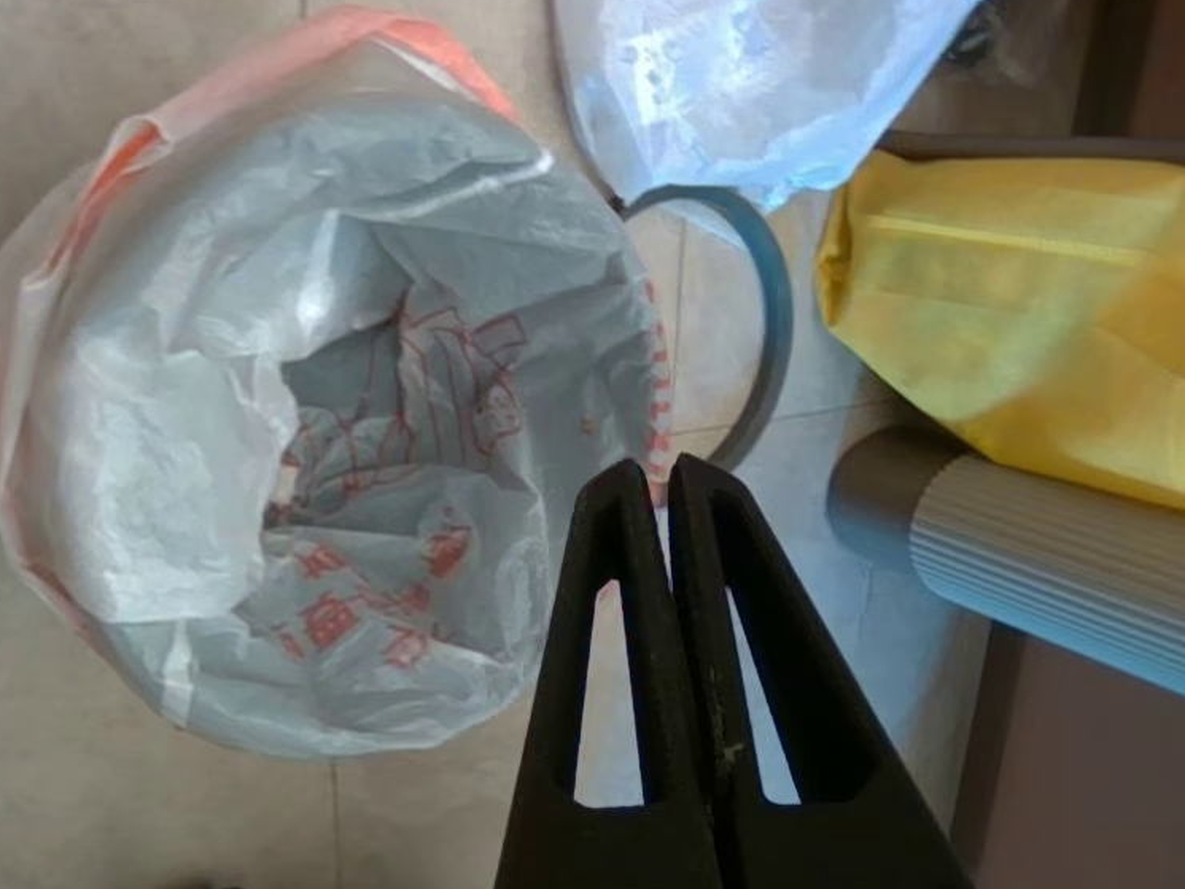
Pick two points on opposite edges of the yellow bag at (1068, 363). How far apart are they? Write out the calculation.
Actual size ≈ 22.8 cm
Edge pixels: (1048, 474), (1106, 162)
Size in the image = √((1106 − 1048)² + (474 − 162)²) = 317 px
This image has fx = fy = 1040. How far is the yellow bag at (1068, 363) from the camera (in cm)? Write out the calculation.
Distance from the camera = focal length × actual size ÷ size in the image = 1040 × 22.8 ÷ 317 = 74.8 cm
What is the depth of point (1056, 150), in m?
0.727
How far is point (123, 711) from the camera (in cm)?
63.5
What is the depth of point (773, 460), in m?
0.904
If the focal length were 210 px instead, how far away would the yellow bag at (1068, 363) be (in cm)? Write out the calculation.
Distance from the camera = focal length × actual size ÷ size in the image = 210 × 22.8 ÷ 317 = 15.1 cm
